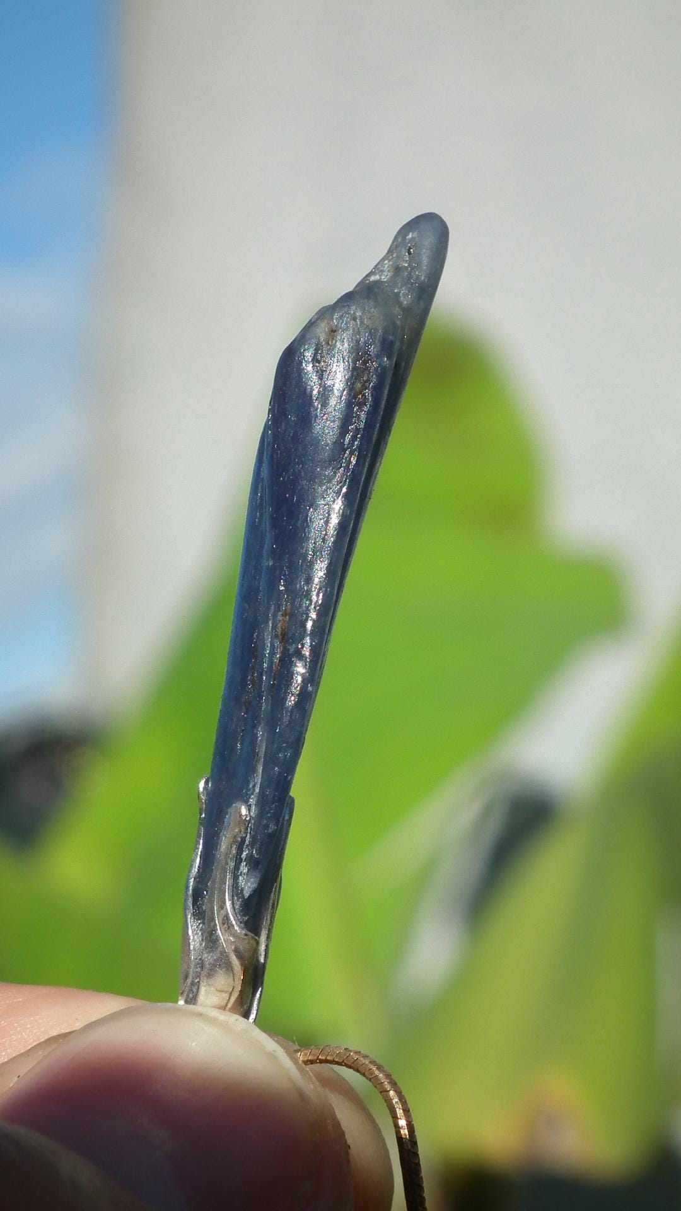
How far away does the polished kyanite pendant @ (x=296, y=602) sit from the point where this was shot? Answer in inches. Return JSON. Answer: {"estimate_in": 3.8}
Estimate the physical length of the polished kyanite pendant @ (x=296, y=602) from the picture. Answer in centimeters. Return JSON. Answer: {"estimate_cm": 5.0}
